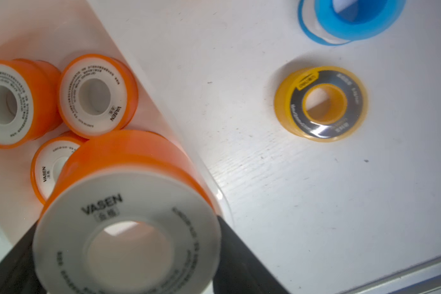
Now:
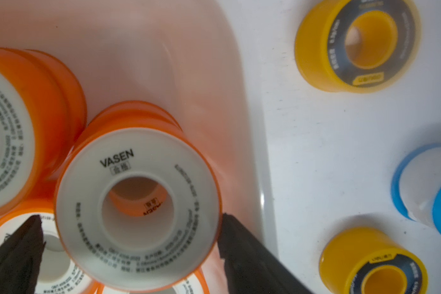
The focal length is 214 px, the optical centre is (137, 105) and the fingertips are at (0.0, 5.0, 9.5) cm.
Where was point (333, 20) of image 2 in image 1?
out of view
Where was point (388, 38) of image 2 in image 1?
out of view
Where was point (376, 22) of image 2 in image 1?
out of view
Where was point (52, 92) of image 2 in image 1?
[35, 70]
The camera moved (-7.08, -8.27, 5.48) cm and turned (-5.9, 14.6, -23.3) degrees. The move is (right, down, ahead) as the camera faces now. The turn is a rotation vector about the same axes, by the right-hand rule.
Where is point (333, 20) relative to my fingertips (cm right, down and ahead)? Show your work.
In image 1: out of view, so can't triangulate
Estimated depth ≈ 11.6 cm
Right of the camera ≈ 10.7 cm
Down from the camera ≈ -4.3 cm
From the fingertips = (right, down, depth) - fingertips = (10.7, -4.3, 11.6) - (0.0, 5.0, 9.5) = (10.7, -9.3, 2.1) cm
Between the fingers? no
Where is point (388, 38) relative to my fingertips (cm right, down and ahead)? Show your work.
In image 1: out of view, so can't triangulate
Estimated depth ≈ 11.8 cm
Right of the camera ≈ 13.9 cm
Down from the camera ≈ -3.5 cm
From the fingertips = (right, down, depth) - fingertips = (13.9, -3.5, 11.8) - (0.0, 5.0, 9.5) = (13.9, -8.5, 2.3) cm
Between the fingers? no
